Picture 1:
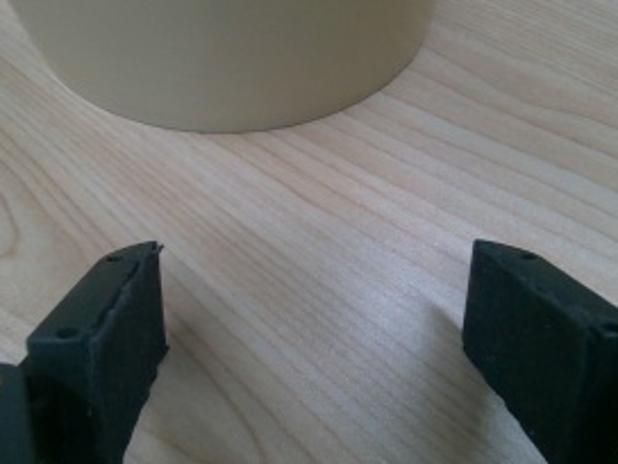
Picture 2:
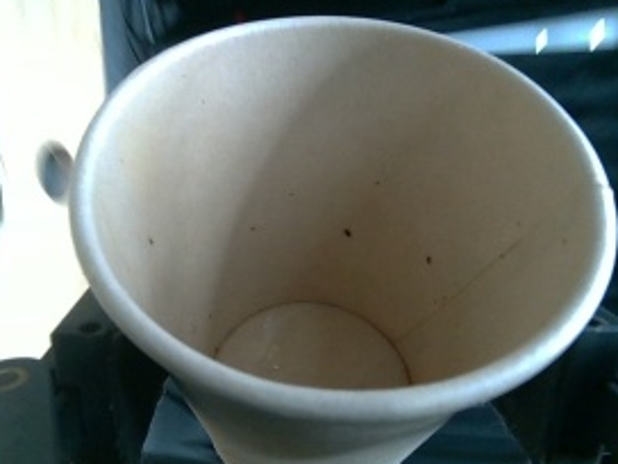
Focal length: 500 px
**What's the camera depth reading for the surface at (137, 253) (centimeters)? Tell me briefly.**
8.0cm.

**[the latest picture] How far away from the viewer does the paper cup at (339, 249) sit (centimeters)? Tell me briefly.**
Estimated at 14.4cm.

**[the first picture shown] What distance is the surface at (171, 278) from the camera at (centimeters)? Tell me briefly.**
About 11.1cm.

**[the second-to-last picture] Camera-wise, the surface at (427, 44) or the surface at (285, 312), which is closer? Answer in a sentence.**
The surface at (285, 312) sits closer.

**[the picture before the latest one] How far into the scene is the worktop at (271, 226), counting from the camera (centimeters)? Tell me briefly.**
Estimated at 12.0cm.

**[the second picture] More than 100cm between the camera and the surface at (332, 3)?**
Yes.

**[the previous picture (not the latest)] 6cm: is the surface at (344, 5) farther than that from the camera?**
Yes.

